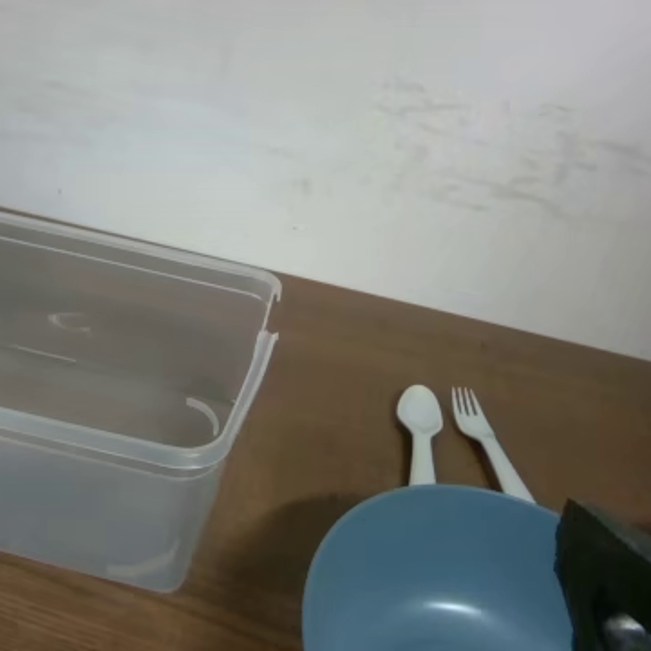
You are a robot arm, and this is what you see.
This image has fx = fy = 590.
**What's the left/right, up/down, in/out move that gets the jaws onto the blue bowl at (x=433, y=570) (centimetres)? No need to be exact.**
9 centimeters to the right; 15 centimeters down; 14 centimeters forward

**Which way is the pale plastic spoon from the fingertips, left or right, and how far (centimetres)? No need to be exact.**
12 centimeters to the right

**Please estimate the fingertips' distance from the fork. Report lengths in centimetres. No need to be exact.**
38 centimeters

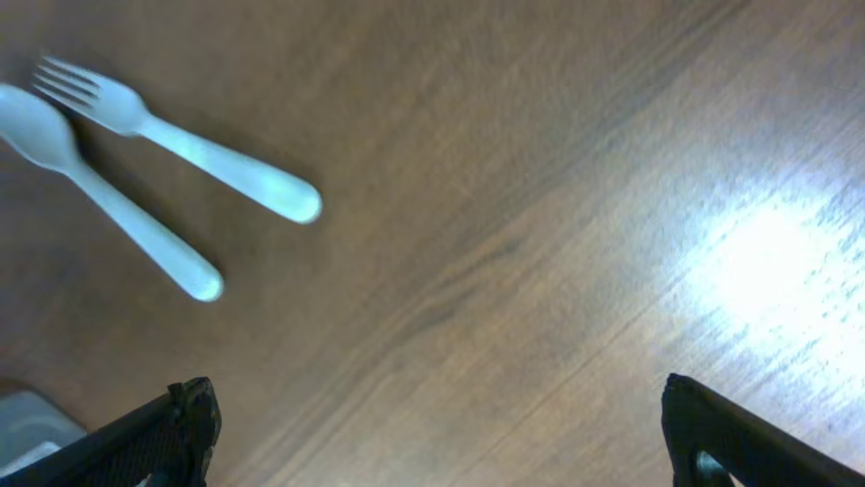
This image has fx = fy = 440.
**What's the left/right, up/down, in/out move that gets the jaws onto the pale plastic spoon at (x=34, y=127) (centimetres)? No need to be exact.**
22 centimeters to the left; 3 centimeters up; 17 centimeters forward

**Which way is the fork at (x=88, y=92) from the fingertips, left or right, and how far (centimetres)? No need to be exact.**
18 centimeters to the left

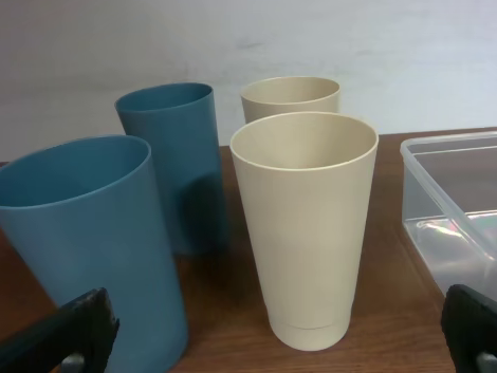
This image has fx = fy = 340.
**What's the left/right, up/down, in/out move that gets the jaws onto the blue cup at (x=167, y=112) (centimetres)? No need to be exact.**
9 centimeters to the left; 0 centimeters up; 21 centimeters forward

